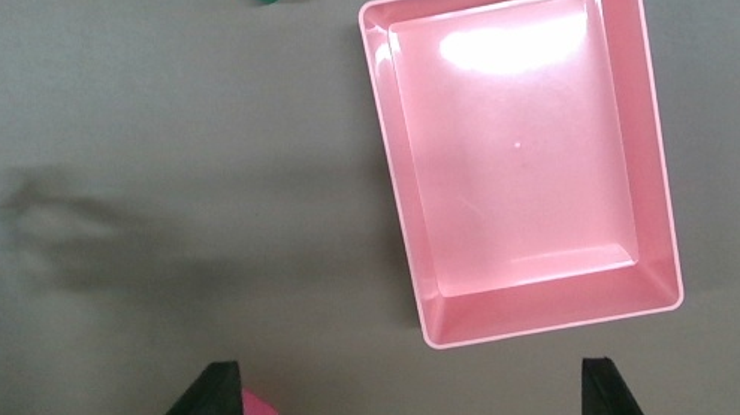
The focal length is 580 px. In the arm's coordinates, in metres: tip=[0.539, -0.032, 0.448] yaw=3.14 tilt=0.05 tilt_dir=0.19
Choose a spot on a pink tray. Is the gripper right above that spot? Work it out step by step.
Pink tray: pixel (649, 141)
Where the gripper would land: (459, 159)
Gap right in the picture: about 0.176 m
Gap up in the picture: about 0.026 m
Picture right, in the arm's axes = (cos(yaw), sin(yaw)) = (cos(3.14), sin(3.14)) = (-1.000, 0.002)
Picture up, in the arm's axes = (-sin(yaw), cos(yaw)) = (-0.002, -1.000)
Move = gap right * picture right + gap up * picture up = 0.176 * (-1.000, 0.002) + 0.026 * (-0.002, -1.000) = (-0.176, -0.026) m
New position = tip + move = (0.539, -0.032) + (-0.176, -0.026) = (0.363, -0.058) m
Length of the move = sqrt((-0.176)^2 + (-0.026)^2) = 0.178 m
Lined up (within 0.02 m)? 0.178 >= 0.02, so no
